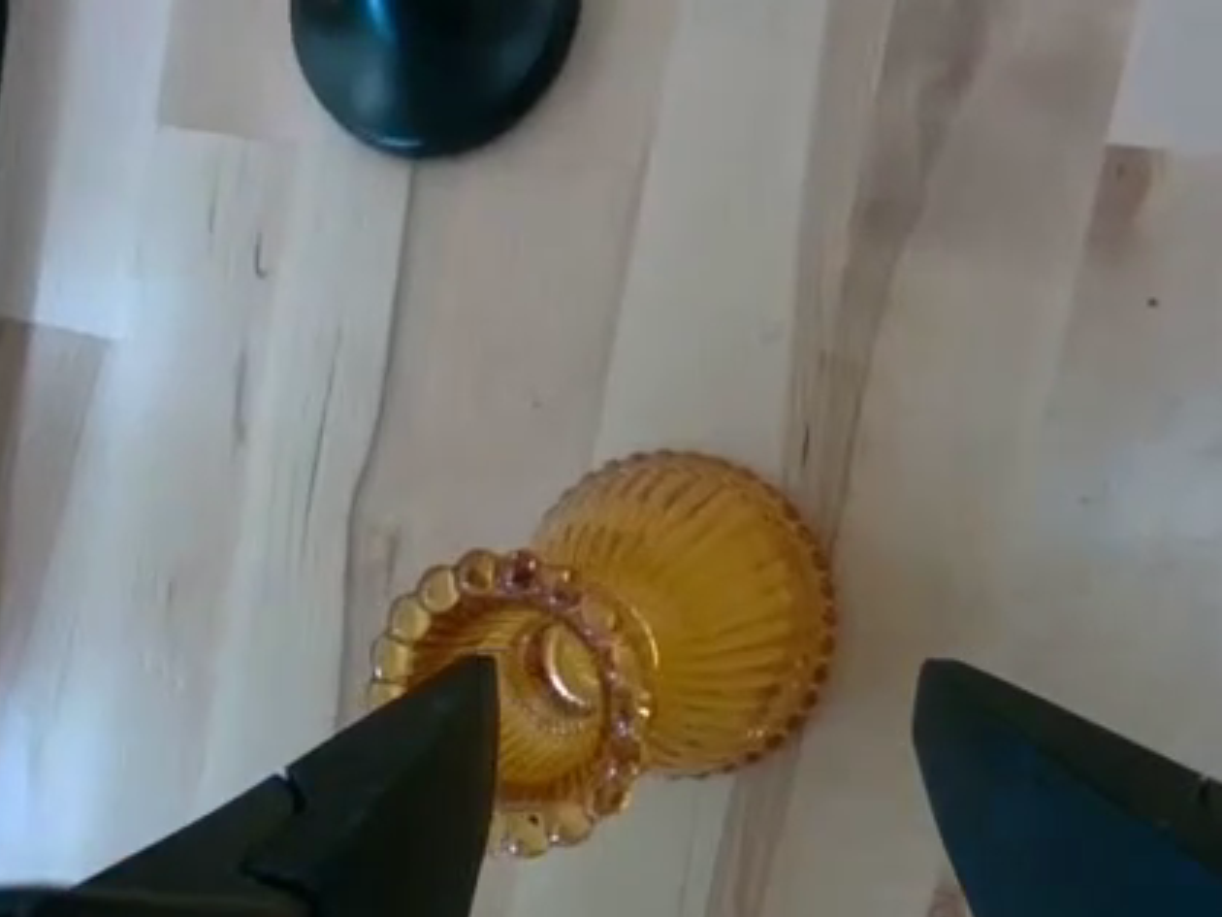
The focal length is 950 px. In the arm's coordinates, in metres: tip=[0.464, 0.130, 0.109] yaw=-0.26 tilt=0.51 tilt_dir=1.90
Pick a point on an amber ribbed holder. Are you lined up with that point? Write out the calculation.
Amber ribbed holder: pixel (685, 697)
Going straight down, the gripper lands at: (796, 657)
Error right in the picture ≈ -0.016 m
Error up in the picture ≈ -0.006 m
Picture right, in the arm's axes = (cos(yaw), sin(yaw)) = (cos(-0.26), sin(-0.26)) = (0.966, -0.257)
Picture up, in the arm's axes = (-sin(yaw), cos(yaw)) = (0.257, 0.966)
Move = error right · picture right + error up · picture up = -0.016 · (0.966, -0.257) + (-0.006) · (0.257, 0.966) = (-0.017, -0.002) m
New position = tip + move = (0.464, 0.130) + (-0.017, -0.002) = (0.447, 0.128) m
Length of the move = √((-0.017)² + (-0.002)²) = 0.017 m
Lined up (within 0.02 m)? 0.017 < 0.02, so yes
